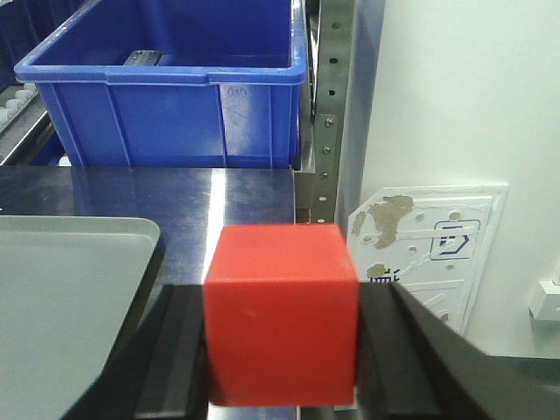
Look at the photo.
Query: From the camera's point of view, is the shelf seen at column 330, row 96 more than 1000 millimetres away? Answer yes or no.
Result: no
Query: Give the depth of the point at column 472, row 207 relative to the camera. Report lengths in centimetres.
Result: 87.5 centimetres.
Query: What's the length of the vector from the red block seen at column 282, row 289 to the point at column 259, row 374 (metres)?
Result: Roughly 0.024 metres in a straight line.
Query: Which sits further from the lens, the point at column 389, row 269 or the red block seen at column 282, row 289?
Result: I'd go with the point at column 389, row 269.
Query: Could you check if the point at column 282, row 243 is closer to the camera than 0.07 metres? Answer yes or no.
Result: no
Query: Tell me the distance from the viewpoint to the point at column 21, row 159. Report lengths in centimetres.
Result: Its depth is about 65.7 centimetres.
